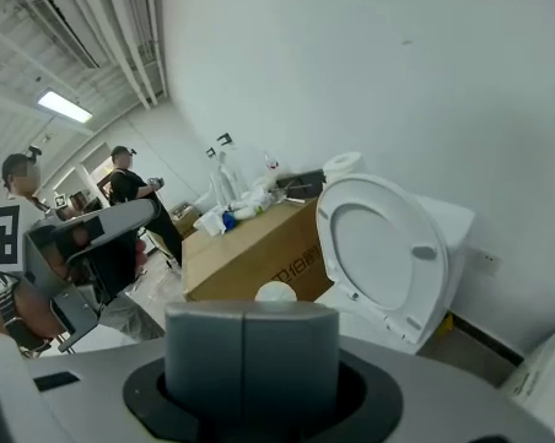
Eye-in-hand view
<question>Would the spot at (319,69) be more than 200mm from the camera in this shot?</question>
<answer>yes</answer>
<question>Camera distance of the lid at (372,252), in millimetres? Roughly is fine. Digits only.</question>
<answer>398</answer>
<question>Is it the case that the spot at (117,145) is closer to the camera than the spot at (113,212)?</question>
<answer>no</answer>
<question>How far is the spot at (238,168) from where the picture was taken, in millimetres? Roughly is fine. Digits only.</question>
<answer>1224</answer>
<question>What's the distance between the spot at (117,145) and the lid at (372,252), in millimetres? Roughly is fine. Digits only.</question>
<answer>4164</answer>
<question>From this vantage point, how far off is the spot at (355,112), in millimetres? Roughly is fine. Digits only.</question>
<answer>531</answer>
